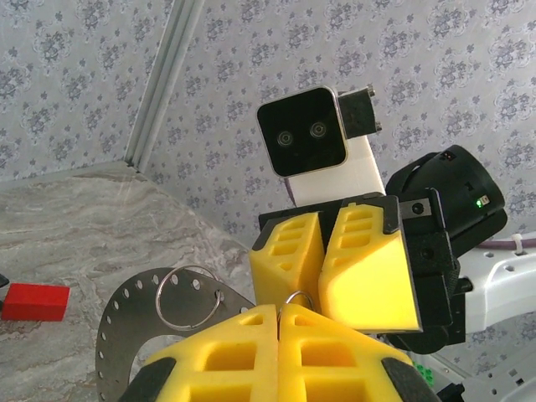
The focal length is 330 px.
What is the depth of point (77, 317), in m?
0.408
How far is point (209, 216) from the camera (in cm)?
82.6
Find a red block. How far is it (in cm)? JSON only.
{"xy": [28, 301], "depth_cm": 36.6}
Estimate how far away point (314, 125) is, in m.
0.172
